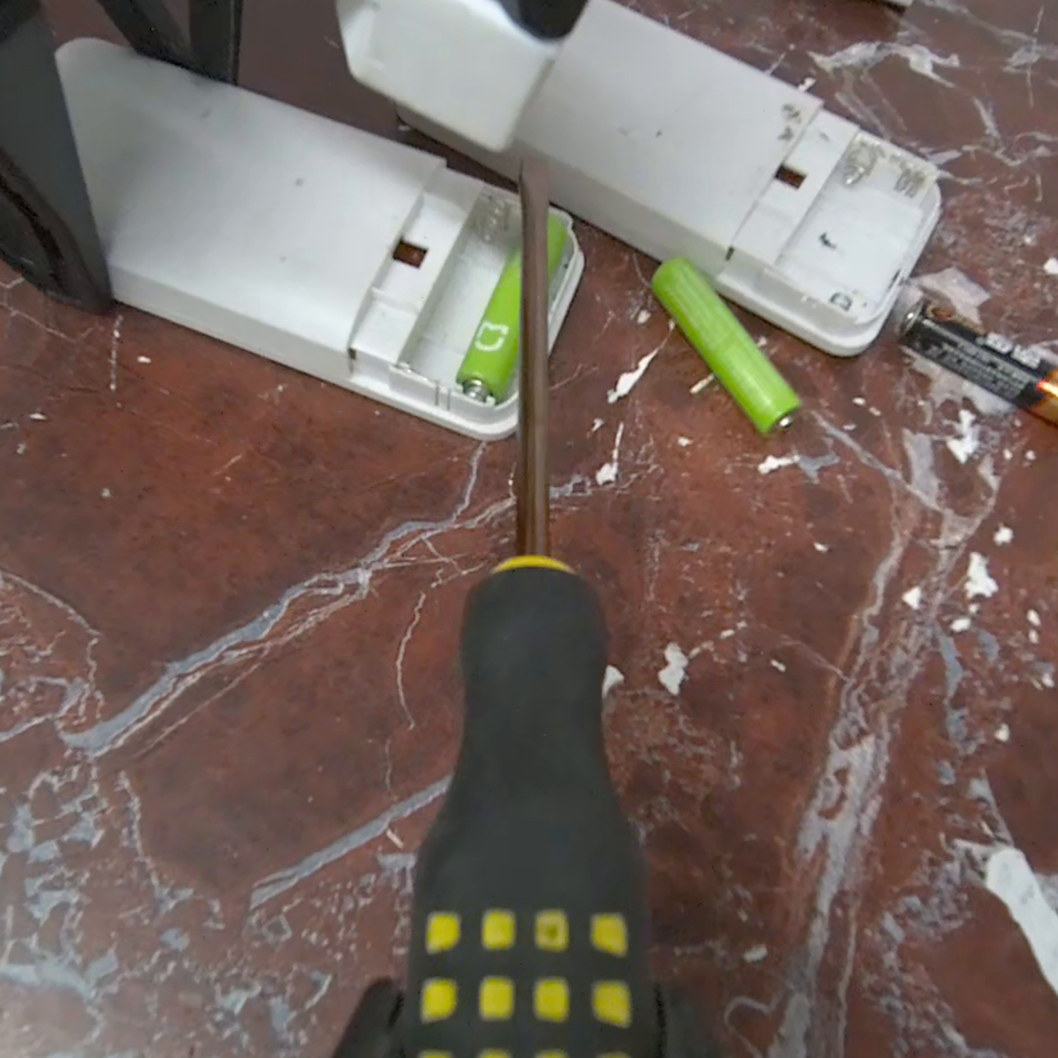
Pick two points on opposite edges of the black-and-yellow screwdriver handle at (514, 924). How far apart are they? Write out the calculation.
Real size ≈ 2.0 cm
Edges: (411, 929), (643, 920)
Size in pixels = √((643 − 411)² + (929 − 920)²) = 232 px
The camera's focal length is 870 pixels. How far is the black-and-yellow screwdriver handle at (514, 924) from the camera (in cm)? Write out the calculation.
Depth = focal length × real size ÷ size in pixels = 870 × 2.0 ÷ 232 = 7.5 cm
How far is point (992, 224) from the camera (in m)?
0.219
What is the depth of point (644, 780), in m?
0.156
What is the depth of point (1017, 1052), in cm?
14.2
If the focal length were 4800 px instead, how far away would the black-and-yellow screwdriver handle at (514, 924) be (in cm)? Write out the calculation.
Depth = focal length × real size ÷ size in pixels = 4800 × 2.0 ÷ 232 = 41.4 cm
